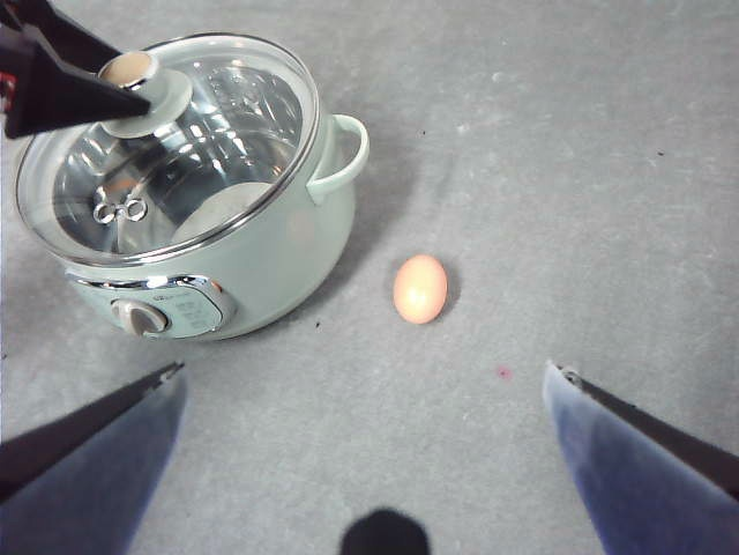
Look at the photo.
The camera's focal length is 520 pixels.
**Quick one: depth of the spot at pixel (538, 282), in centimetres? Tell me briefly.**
The depth of the spot at pixel (538, 282) is 43 centimetres.

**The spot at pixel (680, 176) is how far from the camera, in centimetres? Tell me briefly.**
In camera coordinates, the spot at pixel (680, 176) has a depth of 46 centimetres.

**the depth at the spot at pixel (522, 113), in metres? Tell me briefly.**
From where the picture was taken, the spot at pixel (522, 113) is about 0.53 metres away.

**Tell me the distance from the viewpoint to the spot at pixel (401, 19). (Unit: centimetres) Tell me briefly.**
In this image, the depth of the spot at pixel (401, 19) is roughly 65 centimetres.

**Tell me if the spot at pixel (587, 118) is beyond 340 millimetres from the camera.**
Yes.

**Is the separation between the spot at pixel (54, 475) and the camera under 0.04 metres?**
No.

